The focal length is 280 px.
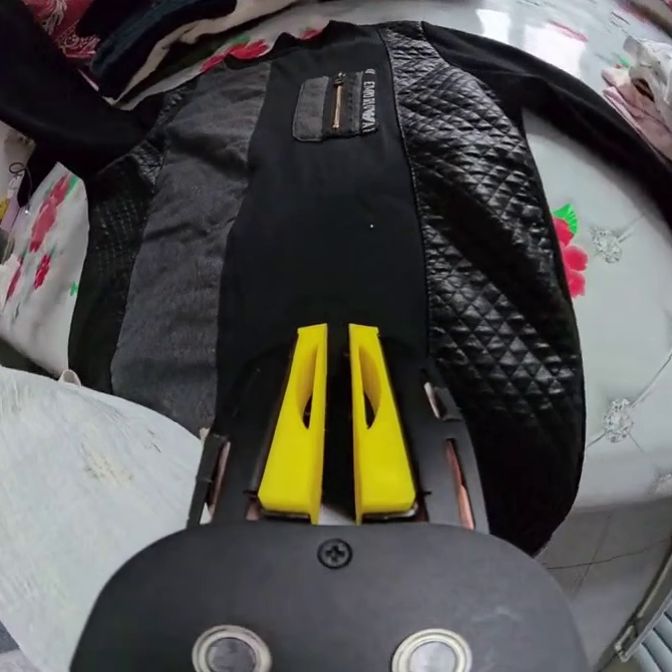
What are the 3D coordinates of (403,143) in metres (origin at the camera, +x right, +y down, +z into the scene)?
(0.066, -0.182, 0.228)

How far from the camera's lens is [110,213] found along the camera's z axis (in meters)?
0.33

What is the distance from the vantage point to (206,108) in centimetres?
31.5

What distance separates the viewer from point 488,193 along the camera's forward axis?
0.649 feet

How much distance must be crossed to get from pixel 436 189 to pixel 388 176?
0.05 meters

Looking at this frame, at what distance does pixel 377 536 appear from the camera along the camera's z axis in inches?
1.82

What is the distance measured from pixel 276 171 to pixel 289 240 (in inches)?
3.46

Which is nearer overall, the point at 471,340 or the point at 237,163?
the point at 471,340

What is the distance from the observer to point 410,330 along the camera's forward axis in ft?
0.68

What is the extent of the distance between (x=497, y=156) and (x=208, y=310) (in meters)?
0.30

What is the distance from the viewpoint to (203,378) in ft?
0.78

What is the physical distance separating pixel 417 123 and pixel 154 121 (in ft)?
1.46

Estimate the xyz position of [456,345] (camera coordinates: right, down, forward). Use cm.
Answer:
(8.9, 0.7, 19.7)

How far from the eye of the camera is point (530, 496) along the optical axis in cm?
17.0

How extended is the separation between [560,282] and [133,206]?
0.50m

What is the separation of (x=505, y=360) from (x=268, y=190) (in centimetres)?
26.0

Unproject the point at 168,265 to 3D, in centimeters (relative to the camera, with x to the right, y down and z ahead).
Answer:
(-18.3, -7.8, 26.9)

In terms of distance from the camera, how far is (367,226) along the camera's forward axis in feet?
0.74

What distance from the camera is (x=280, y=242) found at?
0.24 metres

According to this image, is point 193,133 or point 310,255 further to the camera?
point 193,133
